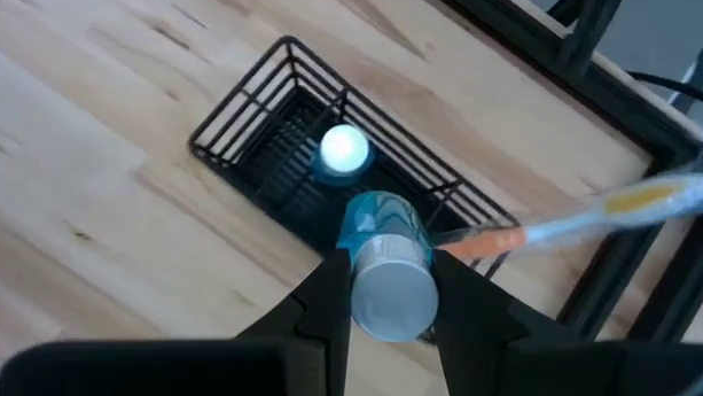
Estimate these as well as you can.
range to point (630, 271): 27.2 cm.
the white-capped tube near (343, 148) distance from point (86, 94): 21.6 cm.
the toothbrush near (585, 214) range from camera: 14.4 cm.
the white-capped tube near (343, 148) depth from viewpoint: 17.6 cm.
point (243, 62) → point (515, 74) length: 20.9 cm.
